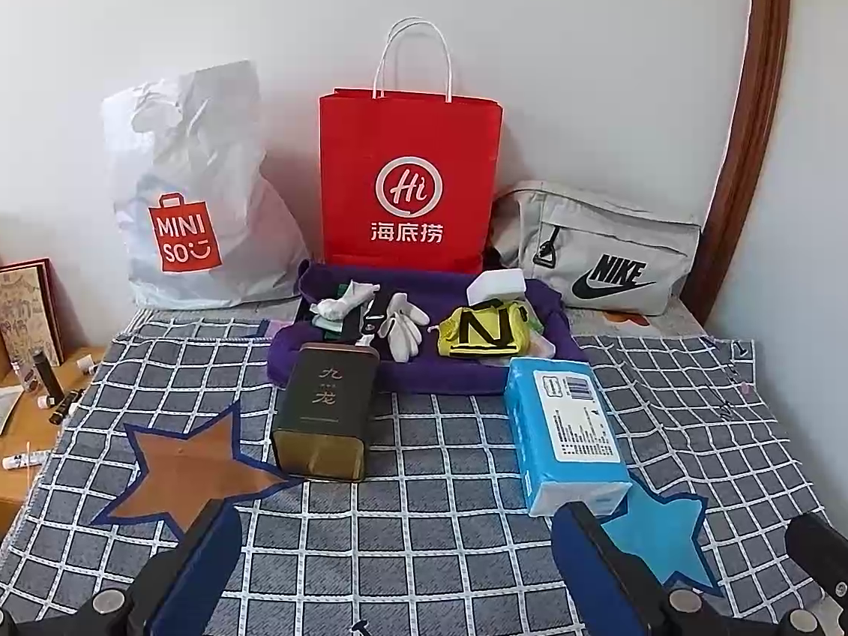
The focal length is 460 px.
If a sideways scanning beam hits the rolled white sock at (341, 301) after the blue tissue pack at (566, 433), is it travelling toward the left or right? Left
With only a small cloth at hand, which would be easier to cover completely, the white Miniso bag at (195, 193) or the dark tea tin at (326, 410)? The dark tea tin
To move the brown star at (180, 471) closer to the middle of the picture, which way would it have to go, left or right? Right
If the camera were pointing due south, would the blue tissue pack at (566, 433) be east or west of the rolled white sock at (341, 301)? West
A lid slides in horizontally and hides the brown star at (180, 471) only after hiding the yellow pouch at (480, 331). From which side of the image does it enter: right or left? Right
If a scanner read this picture from top to bottom, which of the blue tissue pack at (566, 433) or the rolled white sock at (341, 301) would get scanned last? The blue tissue pack
